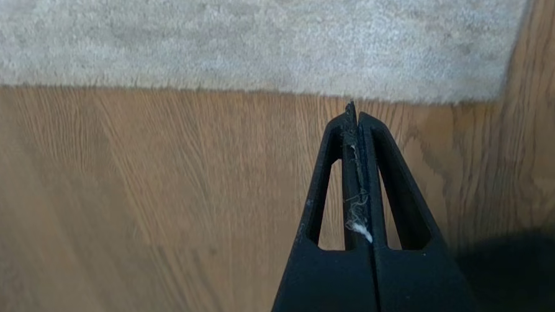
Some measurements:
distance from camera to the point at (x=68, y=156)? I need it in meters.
0.607 m.
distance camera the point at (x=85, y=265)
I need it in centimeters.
74.9 cm.
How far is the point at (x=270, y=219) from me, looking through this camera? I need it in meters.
0.608 m.
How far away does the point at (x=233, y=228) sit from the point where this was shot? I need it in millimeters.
632 mm.
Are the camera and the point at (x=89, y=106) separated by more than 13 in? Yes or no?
Yes.
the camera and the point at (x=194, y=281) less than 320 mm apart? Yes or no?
No.
